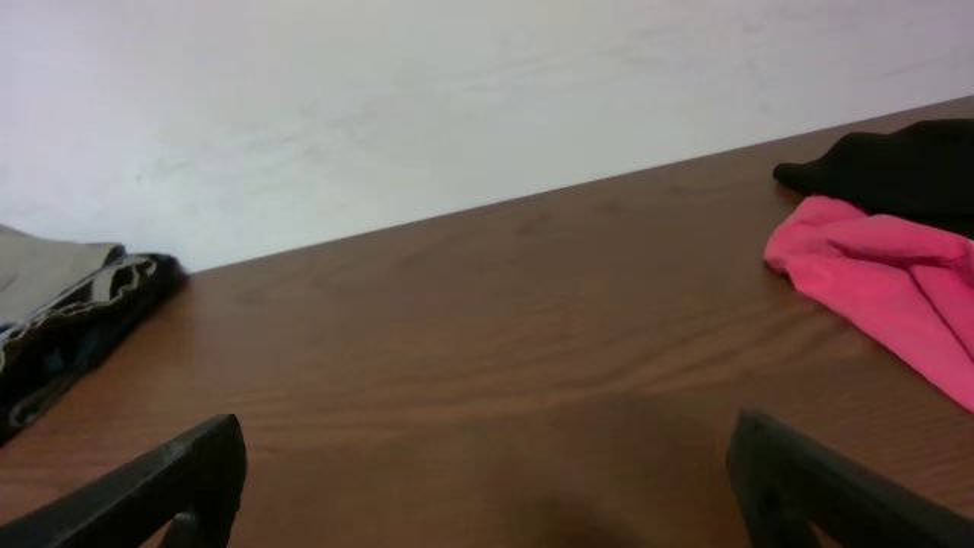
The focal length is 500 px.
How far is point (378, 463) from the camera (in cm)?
31.9
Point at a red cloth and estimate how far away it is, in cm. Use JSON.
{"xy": [877, 265], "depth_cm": 33.4}
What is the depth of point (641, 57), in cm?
52.2
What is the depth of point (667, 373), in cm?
32.0
